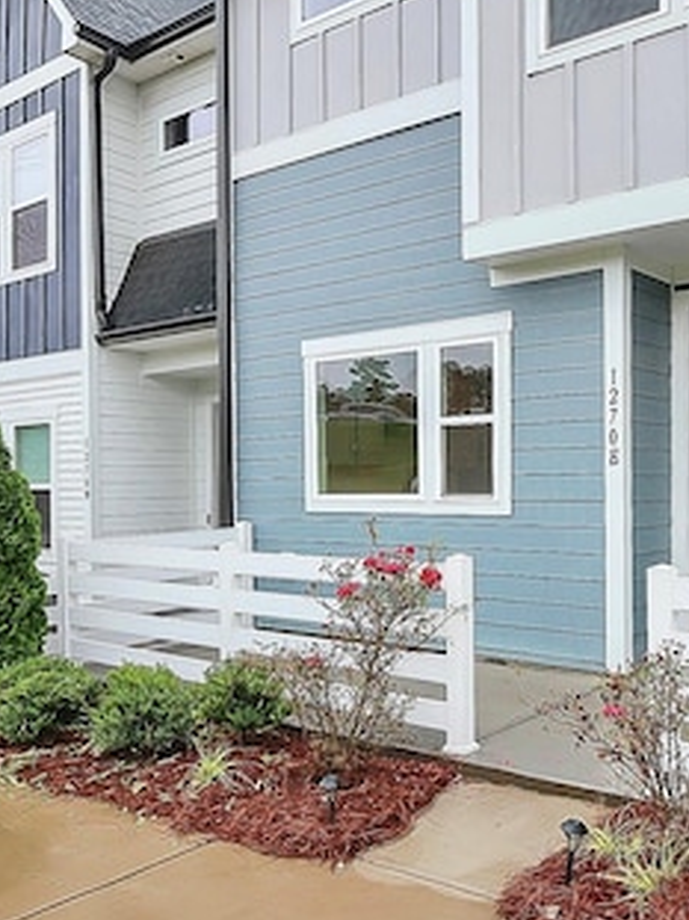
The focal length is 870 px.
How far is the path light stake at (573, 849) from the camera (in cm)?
315.3
